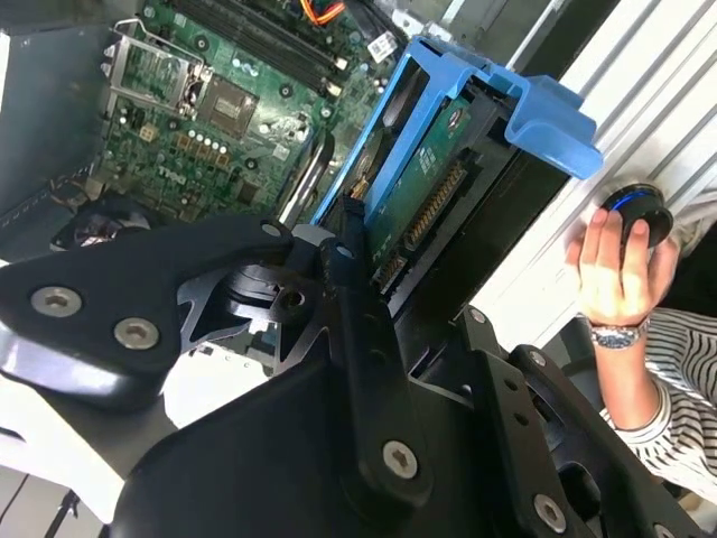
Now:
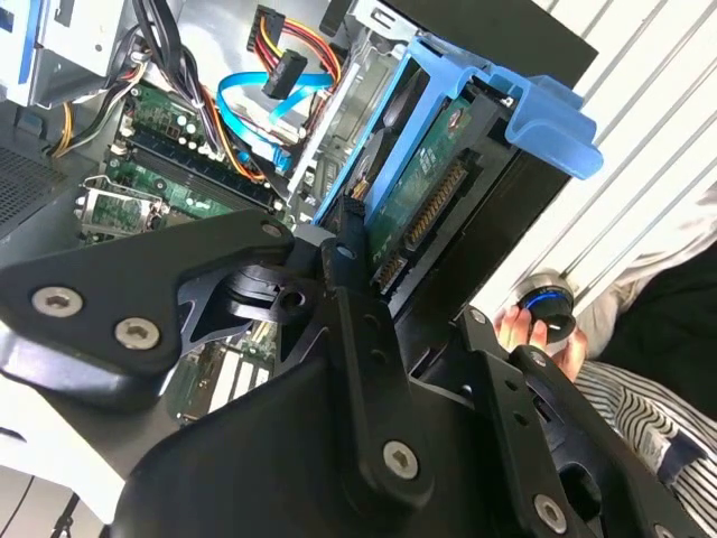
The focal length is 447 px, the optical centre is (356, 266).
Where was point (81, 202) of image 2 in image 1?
[110, 53]
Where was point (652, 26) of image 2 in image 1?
out of view
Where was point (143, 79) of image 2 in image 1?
out of view
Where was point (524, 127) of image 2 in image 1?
moved
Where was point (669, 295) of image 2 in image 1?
out of view
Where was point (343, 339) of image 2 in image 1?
on the gripper
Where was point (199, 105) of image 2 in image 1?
out of view
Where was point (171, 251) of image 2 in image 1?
on the gripper
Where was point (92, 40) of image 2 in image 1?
out of view
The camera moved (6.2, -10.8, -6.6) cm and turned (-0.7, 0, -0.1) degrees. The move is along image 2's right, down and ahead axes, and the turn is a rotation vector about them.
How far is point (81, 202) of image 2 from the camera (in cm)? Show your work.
Match in image 1: (110, 53)
Lens distortion: small
Corrected for the turn = (110, 53) rotated by (0.7, 0, 0.1) degrees = (109, 46)
Parallax in y = 46 - 202 = -156 px
Pixels from centre = 46 - 266 = -220 px
Depth = (focal length * move down - pixels from centre * move ahead) / parallax = (447 * (-10.8) - (-220) * (-6.6)) / (-156) = (-4827.6 - 1452) / (-156) = -6279.6 / (-156) = 40.3 cm
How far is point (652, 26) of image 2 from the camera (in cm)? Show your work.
Match in image 1: out of view, so can't triangulate
Estimated depth ≈ 37.5 cm
